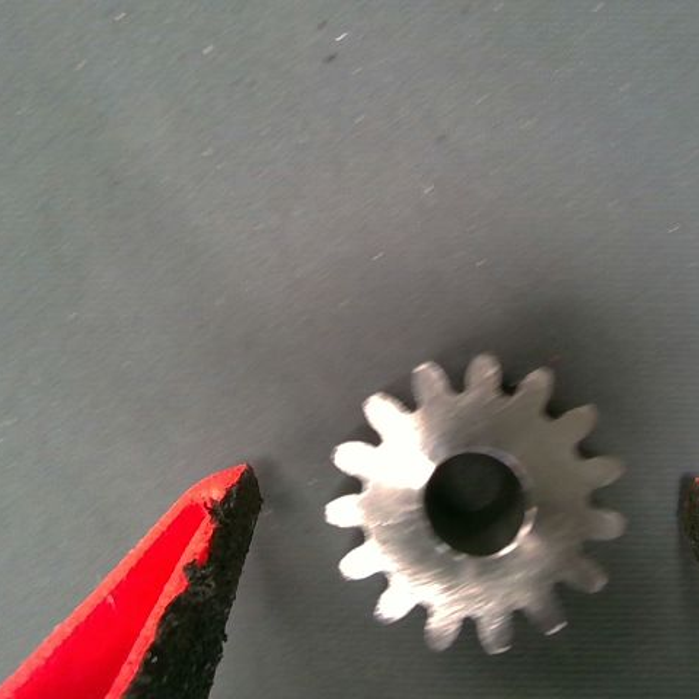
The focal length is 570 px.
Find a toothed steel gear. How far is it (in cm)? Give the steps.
Location: (476, 421)
Opposite edges: (355, 494), (619, 514)
Size in pixels = sqrt((619 - 355)^2 + (514 - 494)^2) = 265 px
Actual size ≈ 4.6 cm
Depth = focal length * actual size / size in pixels = 570 * 4.6 / 265 = 9.9 cm
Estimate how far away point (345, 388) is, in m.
0.104
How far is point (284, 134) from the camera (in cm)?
10.6
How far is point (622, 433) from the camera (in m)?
0.103
